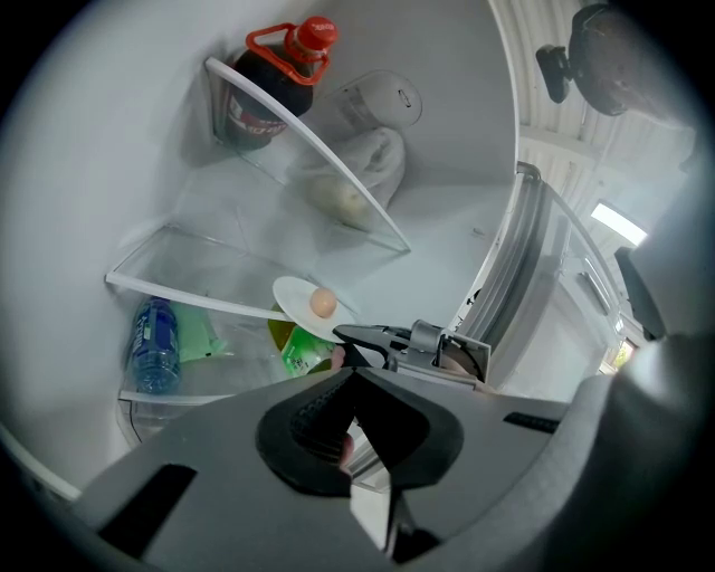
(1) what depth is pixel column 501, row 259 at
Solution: 24.2 centimetres
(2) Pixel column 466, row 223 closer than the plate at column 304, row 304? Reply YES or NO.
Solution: NO
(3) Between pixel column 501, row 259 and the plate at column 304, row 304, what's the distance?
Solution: 34.2 centimetres
